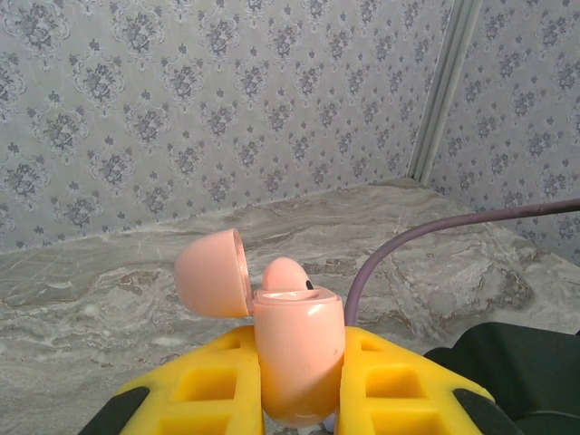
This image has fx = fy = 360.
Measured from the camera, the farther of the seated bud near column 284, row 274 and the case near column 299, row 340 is the seated bud.
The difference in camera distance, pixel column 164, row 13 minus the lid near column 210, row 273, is 0.415 m.
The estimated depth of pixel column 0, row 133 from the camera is 0.457 m.
